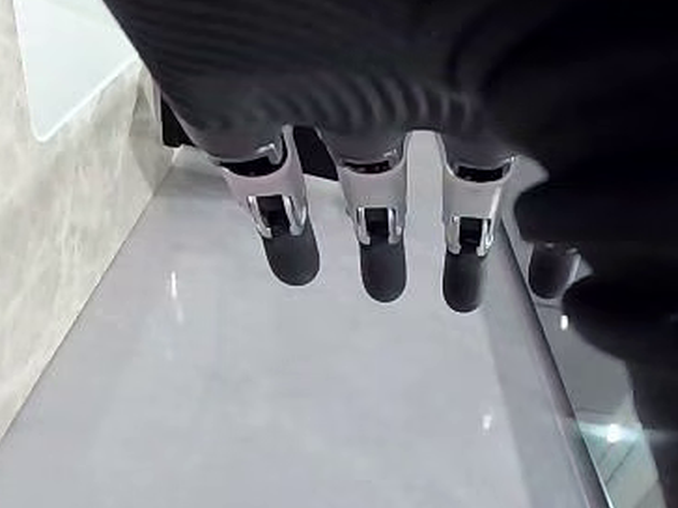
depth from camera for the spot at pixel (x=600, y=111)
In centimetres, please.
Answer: about 4.9 cm
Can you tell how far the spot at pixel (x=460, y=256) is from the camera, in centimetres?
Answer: about 16.4 cm
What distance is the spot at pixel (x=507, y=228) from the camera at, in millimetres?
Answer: about 542 mm
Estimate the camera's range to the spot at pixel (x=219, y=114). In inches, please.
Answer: about 3.7 in
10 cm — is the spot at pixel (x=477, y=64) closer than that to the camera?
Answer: yes
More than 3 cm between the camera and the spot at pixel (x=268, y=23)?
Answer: yes
